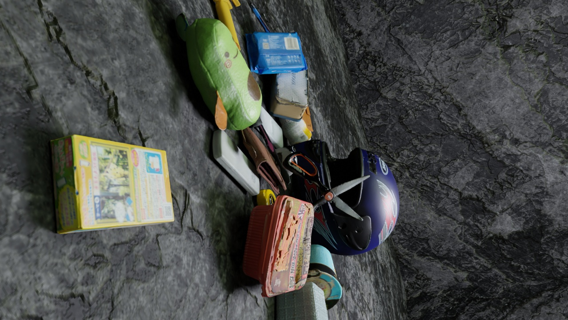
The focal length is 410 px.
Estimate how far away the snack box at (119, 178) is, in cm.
42.5
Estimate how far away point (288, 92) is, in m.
0.973
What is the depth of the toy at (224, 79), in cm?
67.2
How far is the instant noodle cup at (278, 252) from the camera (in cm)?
71.4
